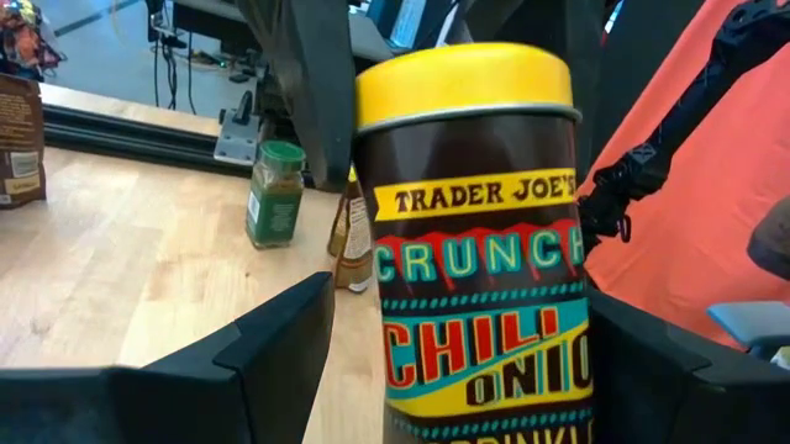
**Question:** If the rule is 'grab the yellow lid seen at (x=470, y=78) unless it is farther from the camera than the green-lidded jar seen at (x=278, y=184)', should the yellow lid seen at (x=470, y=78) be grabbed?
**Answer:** Yes

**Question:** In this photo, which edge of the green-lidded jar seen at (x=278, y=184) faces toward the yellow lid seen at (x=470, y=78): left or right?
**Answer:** Right

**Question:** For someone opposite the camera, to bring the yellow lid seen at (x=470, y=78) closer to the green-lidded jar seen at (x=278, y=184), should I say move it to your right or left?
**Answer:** Right

